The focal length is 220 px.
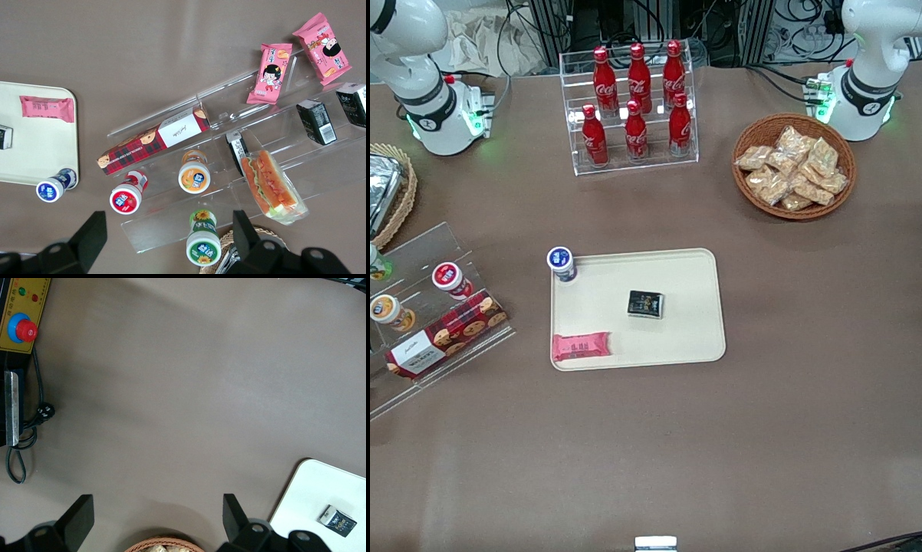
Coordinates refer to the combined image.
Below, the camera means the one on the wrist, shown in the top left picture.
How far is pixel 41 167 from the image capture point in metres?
0.583

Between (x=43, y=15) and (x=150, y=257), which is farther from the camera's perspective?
(x=150, y=257)

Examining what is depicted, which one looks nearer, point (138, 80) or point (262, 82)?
point (262, 82)

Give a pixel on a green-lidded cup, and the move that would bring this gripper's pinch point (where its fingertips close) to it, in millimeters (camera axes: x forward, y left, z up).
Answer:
[202,240], offset (183, -36, -105)

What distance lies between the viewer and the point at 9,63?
515 mm

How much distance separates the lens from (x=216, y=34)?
0.470m

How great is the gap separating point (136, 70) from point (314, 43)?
0.365 metres

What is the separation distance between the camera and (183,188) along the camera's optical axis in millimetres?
383

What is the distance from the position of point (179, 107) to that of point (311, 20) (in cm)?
31.0

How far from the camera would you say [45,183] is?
1.661 ft

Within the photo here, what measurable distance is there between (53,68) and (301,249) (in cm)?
78.8

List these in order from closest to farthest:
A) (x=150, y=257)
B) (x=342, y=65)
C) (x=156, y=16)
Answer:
(x=342, y=65)
(x=156, y=16)
(x=150, y=257)

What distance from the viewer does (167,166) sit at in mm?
519

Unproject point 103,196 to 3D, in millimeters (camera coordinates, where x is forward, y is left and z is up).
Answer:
(595, 222, -161)

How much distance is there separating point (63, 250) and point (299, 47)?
531mm

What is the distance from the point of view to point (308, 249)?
0.311 ft

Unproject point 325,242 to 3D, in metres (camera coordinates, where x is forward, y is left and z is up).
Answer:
(0.585, -0.376, -0.283)

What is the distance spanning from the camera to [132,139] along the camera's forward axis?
1.458ft
